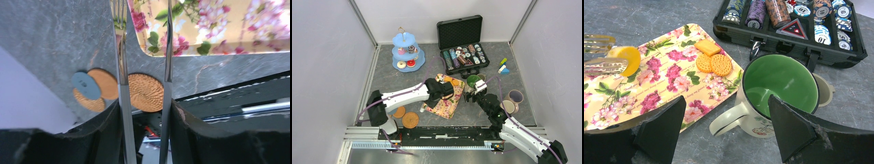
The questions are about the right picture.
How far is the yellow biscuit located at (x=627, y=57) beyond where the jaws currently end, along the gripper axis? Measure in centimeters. 11 centimeters
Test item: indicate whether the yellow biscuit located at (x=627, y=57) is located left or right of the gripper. Left
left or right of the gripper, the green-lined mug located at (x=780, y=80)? Right
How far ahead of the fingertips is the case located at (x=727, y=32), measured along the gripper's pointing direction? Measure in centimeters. 21 centimeters
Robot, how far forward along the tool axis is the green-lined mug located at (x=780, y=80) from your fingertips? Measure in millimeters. 79 millimeters
